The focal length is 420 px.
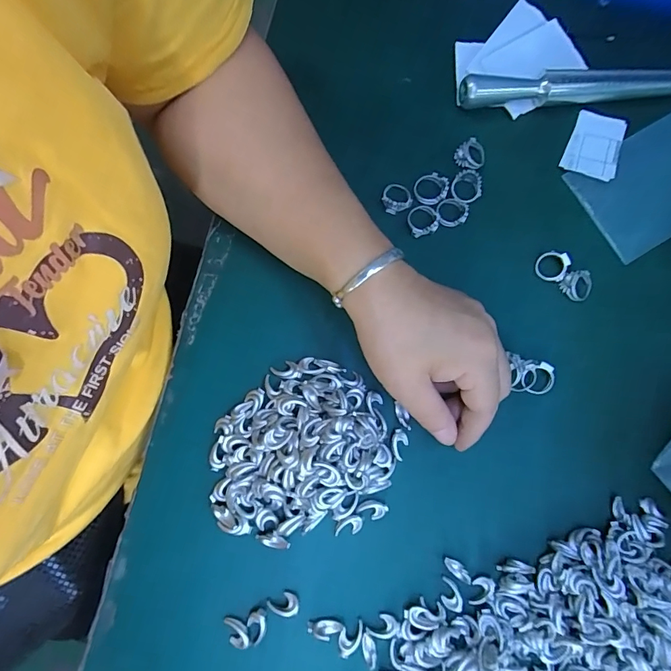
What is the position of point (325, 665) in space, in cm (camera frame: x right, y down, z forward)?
(-0.6, 20.0, 25.6)

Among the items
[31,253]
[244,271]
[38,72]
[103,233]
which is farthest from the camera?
[244,271]

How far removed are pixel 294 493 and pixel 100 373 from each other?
13.3 centimetres

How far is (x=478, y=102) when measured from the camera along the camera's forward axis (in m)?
0.309

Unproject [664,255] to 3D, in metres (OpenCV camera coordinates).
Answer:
(0.237, -0.058, 0.304)

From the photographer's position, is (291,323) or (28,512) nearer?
(28,512)

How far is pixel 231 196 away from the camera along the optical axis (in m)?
0.261

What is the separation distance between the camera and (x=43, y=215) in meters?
0.153

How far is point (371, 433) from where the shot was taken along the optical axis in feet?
0.885

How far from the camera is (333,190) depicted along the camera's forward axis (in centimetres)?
24.9

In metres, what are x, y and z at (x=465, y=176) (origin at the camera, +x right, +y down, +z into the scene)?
(0.094, -0.115, 0.305)

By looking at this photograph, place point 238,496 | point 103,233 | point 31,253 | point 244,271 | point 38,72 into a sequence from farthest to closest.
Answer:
point 244,271 > point 238,496 > point 103,233 > point 31,253 > point 38,72

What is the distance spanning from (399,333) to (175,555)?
196mm

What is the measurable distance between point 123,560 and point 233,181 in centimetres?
24.2

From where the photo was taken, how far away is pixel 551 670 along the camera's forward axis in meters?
0.258

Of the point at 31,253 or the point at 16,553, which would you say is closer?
the point at 31,253

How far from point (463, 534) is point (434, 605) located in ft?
0.150

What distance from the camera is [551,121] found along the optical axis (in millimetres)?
319

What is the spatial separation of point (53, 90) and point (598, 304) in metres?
0.325

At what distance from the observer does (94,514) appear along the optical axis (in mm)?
287

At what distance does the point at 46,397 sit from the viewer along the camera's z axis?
0.601 feet

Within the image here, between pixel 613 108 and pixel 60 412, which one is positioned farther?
pixel 613 108

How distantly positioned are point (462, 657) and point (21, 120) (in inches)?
13.16
